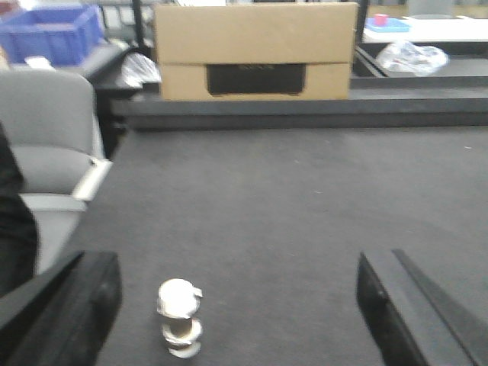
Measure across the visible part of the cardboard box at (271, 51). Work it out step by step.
Physical span ≈ 46.4 cm
Edge pixels: (157, 53), (352, 50)
Span in the image = √((352 − 157)² + (53 − 50)²) = 195 px
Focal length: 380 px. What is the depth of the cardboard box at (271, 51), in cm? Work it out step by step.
Depth = focal length × physical span / span in the image = 380 × 46.4 / 195 = 90.4 cm
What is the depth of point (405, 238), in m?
0.620
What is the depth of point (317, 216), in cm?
66.8
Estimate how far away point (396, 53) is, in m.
1.752
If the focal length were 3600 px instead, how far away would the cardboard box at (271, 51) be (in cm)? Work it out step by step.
Depth = focal length × physical span / span in the image = 3600 × 46.4 / 195 = 856.6 cm
